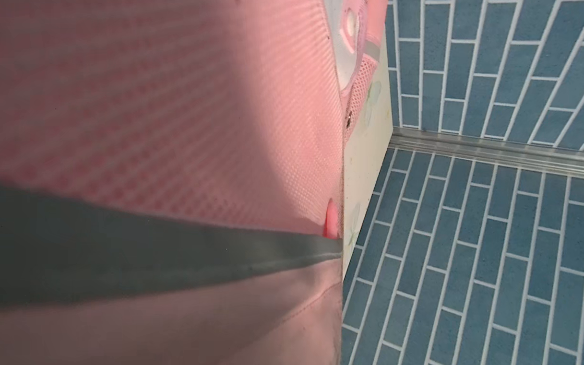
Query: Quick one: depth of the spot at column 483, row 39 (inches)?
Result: Around 19.4 inches.
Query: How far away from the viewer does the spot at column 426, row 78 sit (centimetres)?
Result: Around 59.8 centimetres.
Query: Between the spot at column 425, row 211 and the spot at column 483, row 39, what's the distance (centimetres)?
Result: Around 30.6 centimetres.
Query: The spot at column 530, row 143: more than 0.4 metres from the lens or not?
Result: Yes.
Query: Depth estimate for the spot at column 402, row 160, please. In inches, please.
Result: Around 28.3 inches.
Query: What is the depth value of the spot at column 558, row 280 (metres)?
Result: Around 0.533 metres.
